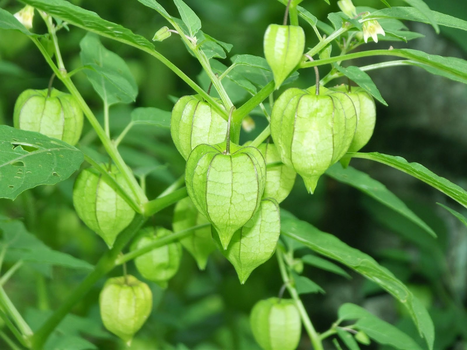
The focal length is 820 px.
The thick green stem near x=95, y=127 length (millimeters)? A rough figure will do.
It measures roughly 66 mm.
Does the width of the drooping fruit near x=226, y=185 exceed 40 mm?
nope
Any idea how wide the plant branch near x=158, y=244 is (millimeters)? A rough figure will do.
That'd be about 2 mm.
